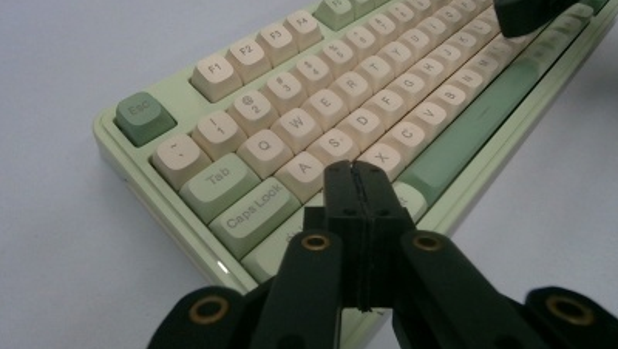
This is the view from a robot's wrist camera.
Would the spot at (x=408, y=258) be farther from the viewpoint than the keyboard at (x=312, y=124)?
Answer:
no
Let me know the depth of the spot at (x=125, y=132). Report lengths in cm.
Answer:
about 14.2 centimeters
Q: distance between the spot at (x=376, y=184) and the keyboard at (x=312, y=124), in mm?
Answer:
about 71 millimeters
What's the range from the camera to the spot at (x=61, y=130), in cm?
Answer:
about 17.8 centimeters
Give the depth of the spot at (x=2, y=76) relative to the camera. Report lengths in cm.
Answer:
about 19.7 centimeters
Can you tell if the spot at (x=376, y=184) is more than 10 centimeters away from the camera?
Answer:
no
